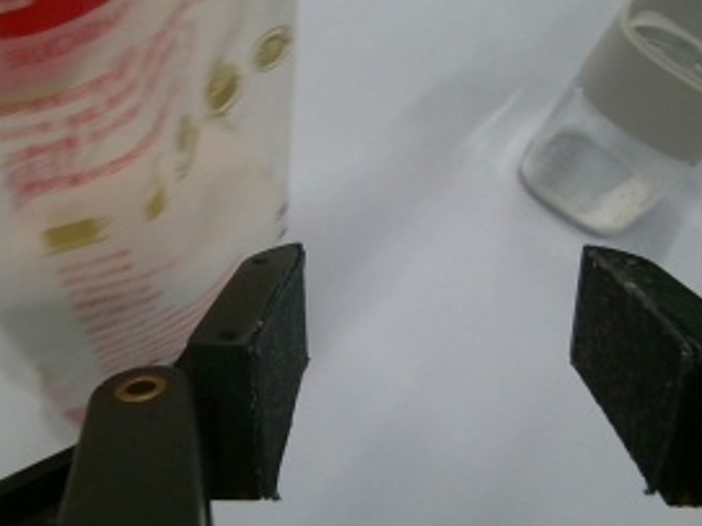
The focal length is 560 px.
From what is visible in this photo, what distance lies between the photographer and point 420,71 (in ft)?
1.14

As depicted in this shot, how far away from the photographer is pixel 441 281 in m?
0.27

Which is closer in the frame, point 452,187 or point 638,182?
point 638,182

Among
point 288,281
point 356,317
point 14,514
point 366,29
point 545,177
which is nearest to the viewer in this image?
point 14,514

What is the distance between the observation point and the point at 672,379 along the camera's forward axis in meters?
0.07

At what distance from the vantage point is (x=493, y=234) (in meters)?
0.29

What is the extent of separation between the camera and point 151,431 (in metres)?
0.06

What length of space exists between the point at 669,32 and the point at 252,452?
0.30 metres

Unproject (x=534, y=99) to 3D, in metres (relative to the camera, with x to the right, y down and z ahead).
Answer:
(0.118, -0.105, 0.356)

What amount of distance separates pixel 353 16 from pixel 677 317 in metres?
0.33

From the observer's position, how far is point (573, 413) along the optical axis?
250mm

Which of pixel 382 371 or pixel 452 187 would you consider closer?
pixel 382 371

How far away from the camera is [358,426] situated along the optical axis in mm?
229

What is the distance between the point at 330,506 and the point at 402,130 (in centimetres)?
20.2

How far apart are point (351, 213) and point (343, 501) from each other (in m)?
0.14

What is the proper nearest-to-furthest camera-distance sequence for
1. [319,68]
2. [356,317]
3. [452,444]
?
[452,444], [356,317], [319,68]

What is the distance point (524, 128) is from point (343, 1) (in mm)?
143

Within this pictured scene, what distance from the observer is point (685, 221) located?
328mm

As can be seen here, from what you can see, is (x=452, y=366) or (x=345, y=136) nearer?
(x=452, y=366)

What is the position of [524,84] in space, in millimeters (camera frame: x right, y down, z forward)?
(113, -116, 362)

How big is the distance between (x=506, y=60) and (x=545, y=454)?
0.26 m

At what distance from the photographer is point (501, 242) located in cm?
29.3

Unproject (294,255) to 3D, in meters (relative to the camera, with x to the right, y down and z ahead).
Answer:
(-0.010, -0.001, 0.105)
